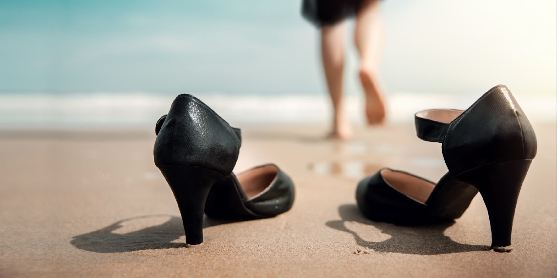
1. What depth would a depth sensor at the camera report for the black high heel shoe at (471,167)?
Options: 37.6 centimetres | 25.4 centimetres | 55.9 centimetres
55.9 centimetres
